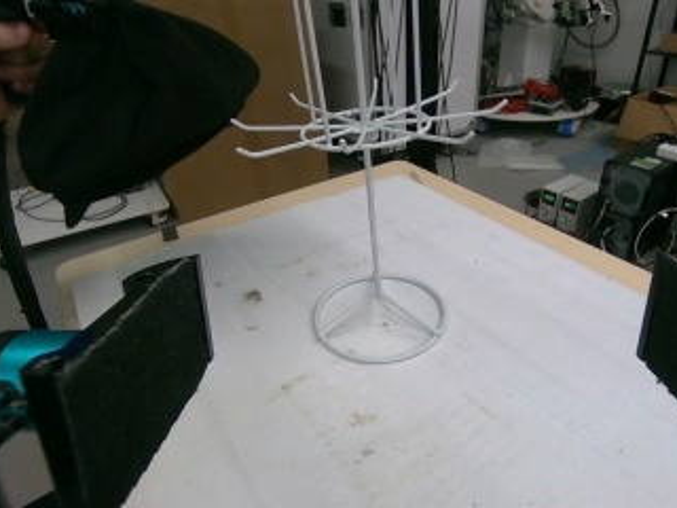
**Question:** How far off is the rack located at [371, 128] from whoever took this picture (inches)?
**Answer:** 13.5 inches.

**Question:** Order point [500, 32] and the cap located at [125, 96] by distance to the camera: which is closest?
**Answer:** The cap located at [125, 96].

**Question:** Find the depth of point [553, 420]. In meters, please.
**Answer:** 0.345 meters.

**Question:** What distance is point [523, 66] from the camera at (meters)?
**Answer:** 3.117 meters.

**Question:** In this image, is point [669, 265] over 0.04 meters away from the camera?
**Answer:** Yes.

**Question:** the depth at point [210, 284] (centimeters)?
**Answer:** 54.9 centimeters.

